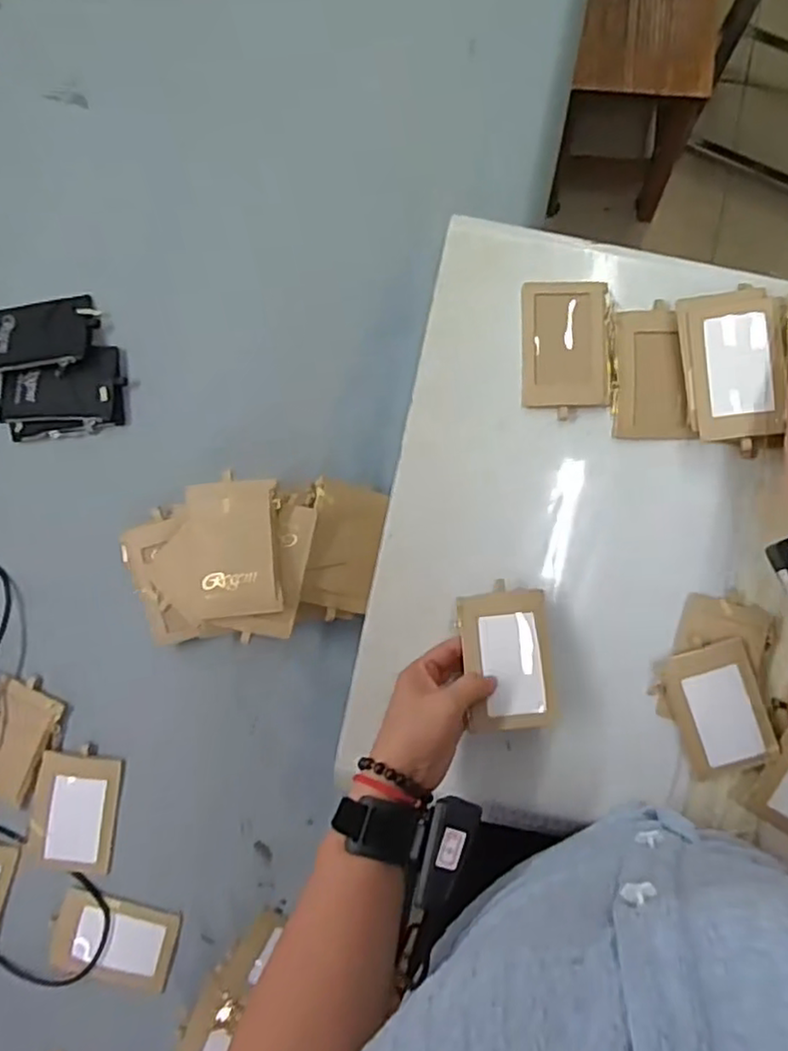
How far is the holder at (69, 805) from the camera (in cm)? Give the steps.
Endpoints: (82, 754), (66, 871)
True span ≈ 11.1 cm
Apparent span = √((82 − 66)² + (871 − 754)²) = 118 px
Focal length ≈ 660 px
Depth = focal length × true span / apparent span = 660 × 11.1 / 118 = 62.1 cm
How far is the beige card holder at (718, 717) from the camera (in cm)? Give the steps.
Endpoints: (701, 647), (739, 769)
True span ≈ 10.9 cm
Apparent span = √((739 − 701)² + (769 − 647)²) = 128 px
Depth = focal length × true span / apparent span = 660 × 10.9 / 128 = 56.2 cm
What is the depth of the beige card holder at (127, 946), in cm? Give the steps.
Endpoints: (52, 927), (174, 955)
True span ≈ 11.8 cm
Apparent span = √((174 − 52)² + (955 − 927)²) = 125 px
Depth = focal length × true span / apparent span = 660 × 11.8 / 125 = 62.3 cm
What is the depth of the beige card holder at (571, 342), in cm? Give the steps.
Endpoints: (565, 282), (566, 418)
True span ≈ 11.8 cm
Apparent span = √((566 − 565)² + (418 − 282)²) = 136 px
Depth = focal length × true span / apparent span = 660 × 11.8 / 136 = 57.3 cm
